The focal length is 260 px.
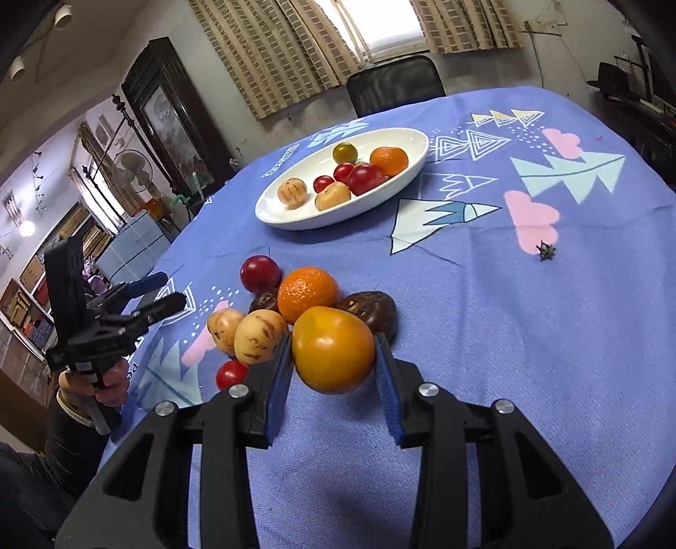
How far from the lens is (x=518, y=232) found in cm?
16.7

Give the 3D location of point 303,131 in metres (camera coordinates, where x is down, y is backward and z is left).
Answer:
(-0.881, -1.406, 0.191)

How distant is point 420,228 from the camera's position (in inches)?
8.67

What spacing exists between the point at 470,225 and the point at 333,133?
0.501 m

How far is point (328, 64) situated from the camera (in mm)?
947

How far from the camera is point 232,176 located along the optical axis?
161.1 centimetres

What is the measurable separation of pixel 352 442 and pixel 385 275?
127 mm

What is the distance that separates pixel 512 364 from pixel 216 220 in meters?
0.540

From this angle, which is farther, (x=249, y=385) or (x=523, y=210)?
(x=523, y=210)

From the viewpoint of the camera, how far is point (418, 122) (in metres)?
0.424

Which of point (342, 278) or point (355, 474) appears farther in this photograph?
point (342, 278)

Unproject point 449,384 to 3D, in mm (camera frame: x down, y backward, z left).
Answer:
(59, -123, -63)

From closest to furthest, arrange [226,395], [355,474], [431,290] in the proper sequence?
[226,395], [355,474], [431,290]

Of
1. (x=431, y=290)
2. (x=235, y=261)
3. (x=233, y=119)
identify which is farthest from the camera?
(x=233, y=119)

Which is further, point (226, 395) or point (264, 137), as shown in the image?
point (264, 137)

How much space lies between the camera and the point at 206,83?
3.969ft

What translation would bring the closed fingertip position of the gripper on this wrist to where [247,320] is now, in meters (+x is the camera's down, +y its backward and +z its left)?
(-0.005, -0.044, 0.062)

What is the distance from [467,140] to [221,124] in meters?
1.734

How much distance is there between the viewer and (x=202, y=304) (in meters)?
0.307

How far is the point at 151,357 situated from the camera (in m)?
0.268

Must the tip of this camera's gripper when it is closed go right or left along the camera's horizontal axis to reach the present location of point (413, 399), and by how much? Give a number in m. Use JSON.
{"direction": "right", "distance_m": 0.024}

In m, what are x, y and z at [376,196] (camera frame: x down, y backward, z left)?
(-0.077, -0.243, -0.041)

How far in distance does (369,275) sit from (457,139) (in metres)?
0.272

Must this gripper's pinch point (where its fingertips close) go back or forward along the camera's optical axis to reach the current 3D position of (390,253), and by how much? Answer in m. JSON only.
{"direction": "forward", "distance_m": 0.090}

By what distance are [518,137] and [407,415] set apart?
0.384m

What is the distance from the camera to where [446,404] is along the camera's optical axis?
66mm

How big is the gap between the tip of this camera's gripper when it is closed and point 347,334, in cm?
2.6
